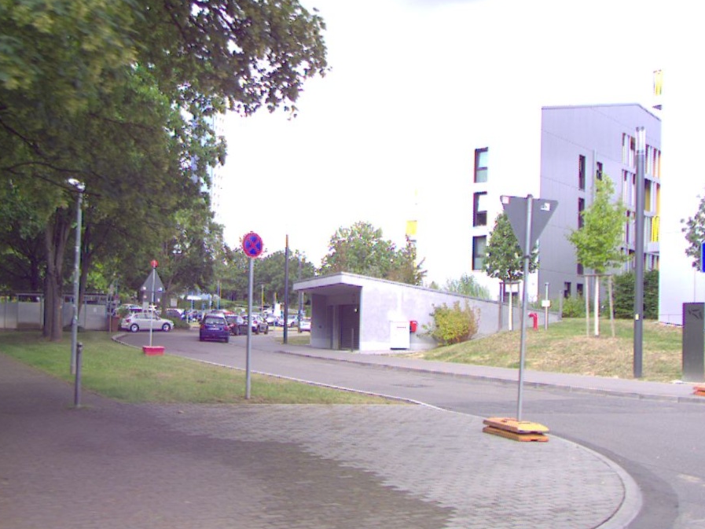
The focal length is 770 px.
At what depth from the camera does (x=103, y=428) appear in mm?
8731

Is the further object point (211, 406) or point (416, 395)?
point (416, 395)

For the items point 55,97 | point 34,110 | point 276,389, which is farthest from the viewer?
point 276,389

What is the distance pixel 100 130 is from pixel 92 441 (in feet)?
14.1

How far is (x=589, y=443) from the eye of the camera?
382 inches

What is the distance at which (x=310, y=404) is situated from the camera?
11.9 meters

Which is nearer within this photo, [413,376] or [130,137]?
[130,137]

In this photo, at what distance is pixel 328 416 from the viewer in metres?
10.8

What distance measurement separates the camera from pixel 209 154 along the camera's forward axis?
105 feet

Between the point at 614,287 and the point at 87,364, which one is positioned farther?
the point at 614,287

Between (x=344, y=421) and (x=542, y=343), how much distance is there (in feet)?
52.8

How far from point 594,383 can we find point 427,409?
22.5ft

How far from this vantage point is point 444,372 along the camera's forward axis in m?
21.7

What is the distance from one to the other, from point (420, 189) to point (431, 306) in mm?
22864

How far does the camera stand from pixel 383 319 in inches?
1340

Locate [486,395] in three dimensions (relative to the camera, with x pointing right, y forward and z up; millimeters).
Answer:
(2560, 15740, -2494)

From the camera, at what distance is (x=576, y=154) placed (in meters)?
57.2

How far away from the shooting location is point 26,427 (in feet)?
27.8

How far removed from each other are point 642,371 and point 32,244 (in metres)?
38.9

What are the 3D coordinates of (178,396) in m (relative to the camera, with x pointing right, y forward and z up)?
(-2.71, 11.67, -1.96)

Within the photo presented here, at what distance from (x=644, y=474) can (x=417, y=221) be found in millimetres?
48623

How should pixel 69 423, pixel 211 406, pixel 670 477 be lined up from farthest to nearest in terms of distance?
pixel 211 406 → pixel 69 423 → pixel 670 477

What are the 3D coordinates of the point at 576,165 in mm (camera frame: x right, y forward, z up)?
(15048, 57090, 6457)
